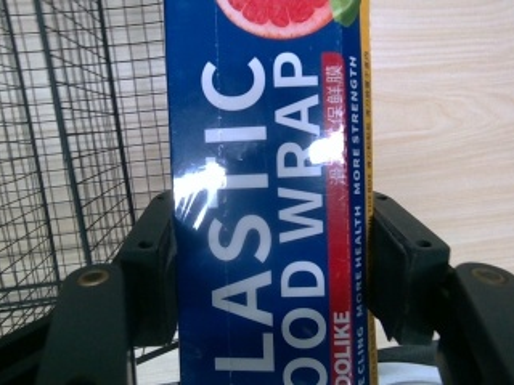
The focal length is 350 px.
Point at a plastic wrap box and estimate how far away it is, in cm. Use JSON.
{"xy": [273, 199], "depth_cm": 8.4}
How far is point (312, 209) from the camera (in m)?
0.08
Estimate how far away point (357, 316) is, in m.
0.09
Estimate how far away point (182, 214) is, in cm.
8.7
